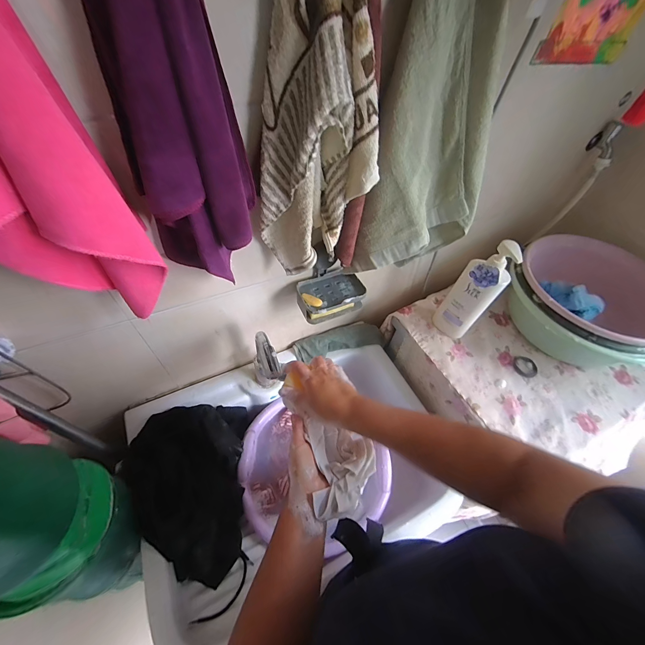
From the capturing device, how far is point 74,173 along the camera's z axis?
0.28 metres

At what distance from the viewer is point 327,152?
1.312 feet

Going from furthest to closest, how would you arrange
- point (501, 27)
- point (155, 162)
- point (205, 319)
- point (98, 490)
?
1. point (205, 319)
2. point (98, 490)
3. point (501, 27)
4. point (155, 162)

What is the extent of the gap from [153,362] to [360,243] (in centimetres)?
49.9

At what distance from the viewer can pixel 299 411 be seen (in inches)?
17.68

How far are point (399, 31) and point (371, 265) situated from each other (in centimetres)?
30.3

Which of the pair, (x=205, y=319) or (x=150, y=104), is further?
(x=205, y=319)

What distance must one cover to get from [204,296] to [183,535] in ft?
1.47

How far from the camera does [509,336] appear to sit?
2.568ft

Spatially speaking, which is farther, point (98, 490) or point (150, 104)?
point (98, 490)

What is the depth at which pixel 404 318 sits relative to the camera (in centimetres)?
78.4

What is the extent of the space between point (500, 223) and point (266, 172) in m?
0.73

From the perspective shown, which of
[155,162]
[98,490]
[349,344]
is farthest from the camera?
[349,344]

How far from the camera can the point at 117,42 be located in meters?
0.24

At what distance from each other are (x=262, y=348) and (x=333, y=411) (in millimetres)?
209

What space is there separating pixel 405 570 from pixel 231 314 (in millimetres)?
501

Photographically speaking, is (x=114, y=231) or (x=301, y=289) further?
(x=301, y=289)

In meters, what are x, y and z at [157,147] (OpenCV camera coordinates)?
(-0.159, -0.169, 0.288)

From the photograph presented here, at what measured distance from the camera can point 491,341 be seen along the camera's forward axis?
0.77m

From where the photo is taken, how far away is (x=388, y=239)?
0.49m

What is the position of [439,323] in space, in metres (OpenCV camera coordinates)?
(0.306, 0.003, 0.780)

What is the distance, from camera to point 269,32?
1.026 ft

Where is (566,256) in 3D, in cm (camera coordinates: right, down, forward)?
(69.6, -18.9, 85.1)
